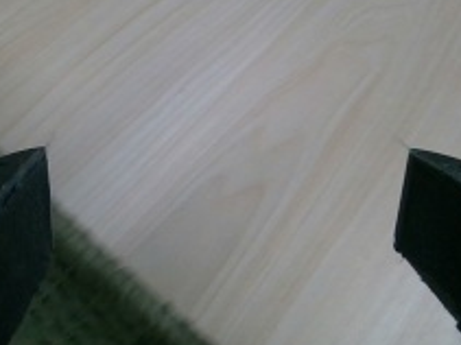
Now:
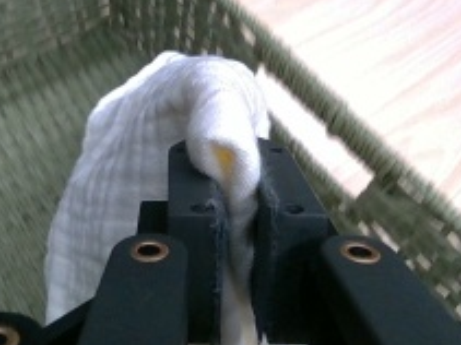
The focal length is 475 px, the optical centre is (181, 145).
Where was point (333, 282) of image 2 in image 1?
on the gripper
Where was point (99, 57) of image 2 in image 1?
out of view
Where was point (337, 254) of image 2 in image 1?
on the gripper
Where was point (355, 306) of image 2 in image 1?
on the gripper
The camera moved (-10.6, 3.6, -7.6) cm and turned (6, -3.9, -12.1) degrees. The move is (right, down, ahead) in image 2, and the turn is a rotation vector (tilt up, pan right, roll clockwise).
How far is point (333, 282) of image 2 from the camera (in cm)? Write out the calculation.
Match in image 1: it moves with the camera, so can't triangulate
Depth ≈ 6.6 cm
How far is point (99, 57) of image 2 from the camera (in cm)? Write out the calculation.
Match in image 1: out of view, so can't triangulate
Depth ≈ 35.3 cm
